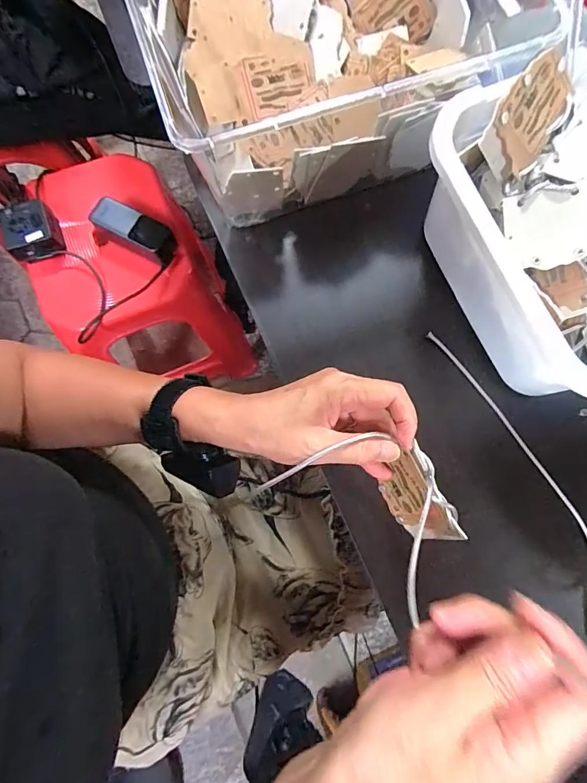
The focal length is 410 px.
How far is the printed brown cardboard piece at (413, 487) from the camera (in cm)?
31.6
